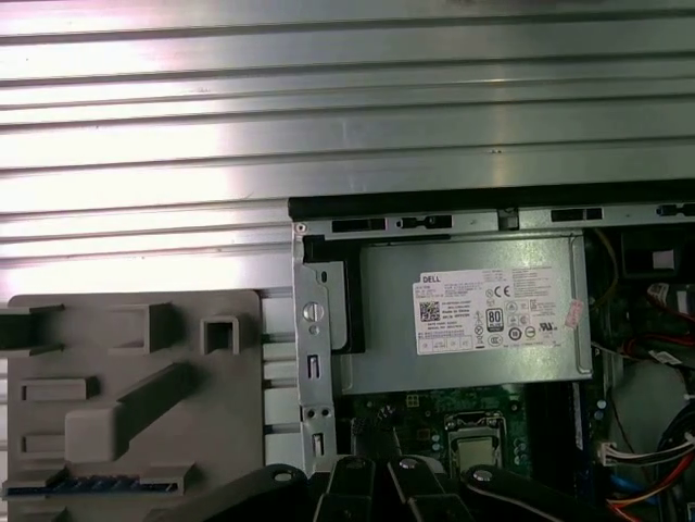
How far off is the power supply near column 467, row 314 from whoever took this picture in mm? No need to be exact.
Answer: 225 millimeters
How far off is the point at column 67, row 438 from whoever took this picture in mm? No need to be exact.
Answer: 230 millimeters
How far off is the point at column 673, row 452 from whoever took this picture in mm? No need to be exact.
Answer: 317 millimeters
How far off is the point at column 188, row 157 from whoever took this picture in mm? No need to be exact.
Answer: 381 millimeters
